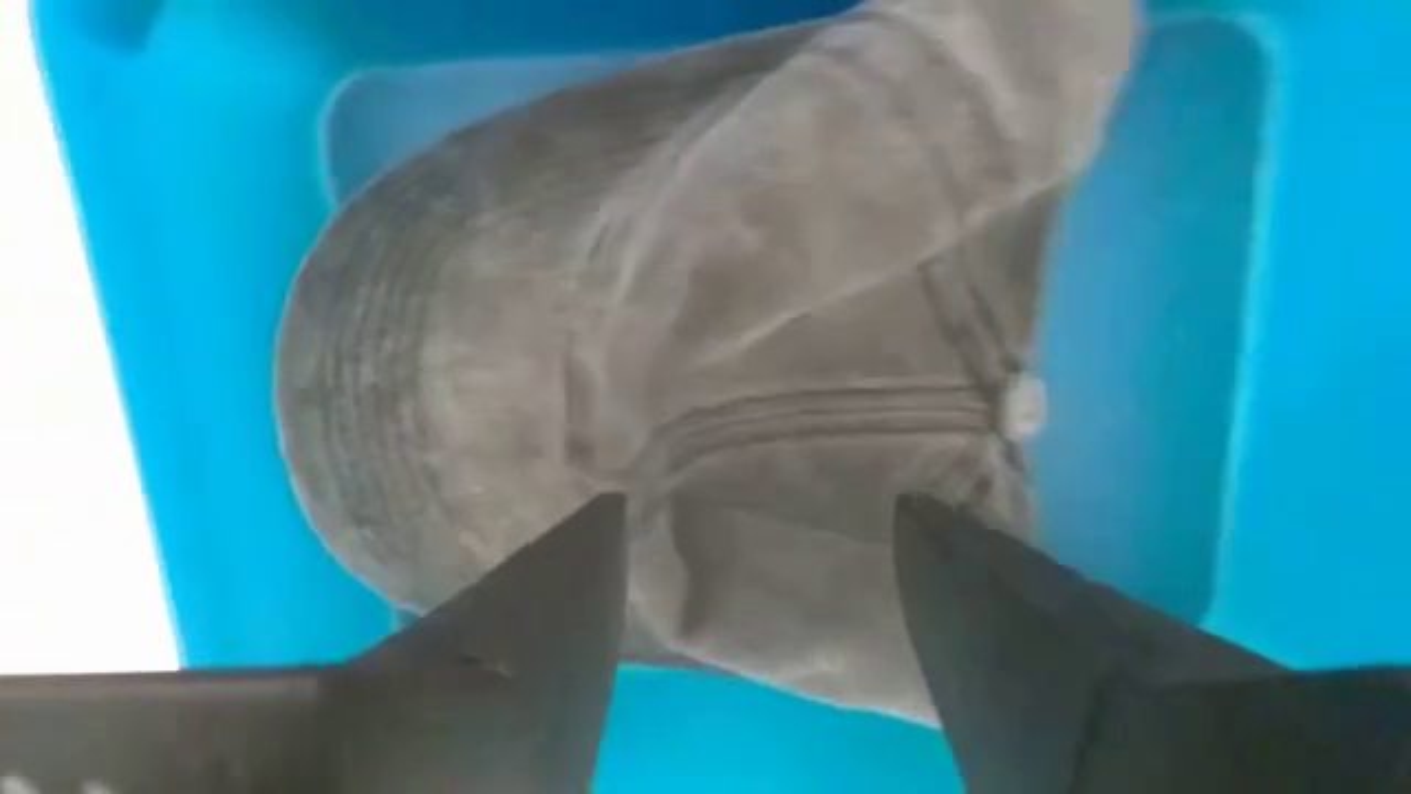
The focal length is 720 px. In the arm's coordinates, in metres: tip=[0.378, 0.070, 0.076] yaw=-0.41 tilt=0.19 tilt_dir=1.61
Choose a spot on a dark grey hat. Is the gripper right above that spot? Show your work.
Dark grey hat: at (728, 378)
Going straight down, the gripper lands at: (770, 495)
Gap right in the picture: about -0.008 m
Gap up in the picture: about 0.021 m
Picture right, in the arm's axes = (cos(yaw), sin(yaw)) = (cos(-0.41), sin(-0.41)) = (0.917, -0.399)
Picture up, in the arm's axes = (-sin(yaw), cos(yaw)) = (0.399, 0.917)
Move = gap right * picture right + gap up * picture up = -0.008 * (0.917, -0.399) + 0.021 * (0.399, 0.917) = (0.001, 0.022) m
Target = tip + move = (0.378, 0.070) + (0.001, 0.022) = (0.379, 0.092) m
Distance to move = sqrt(0.001^2 + 0.022^2) = 0.022 m
Lined up (within 0.02 m)? 0.022 >= 0.02, so no
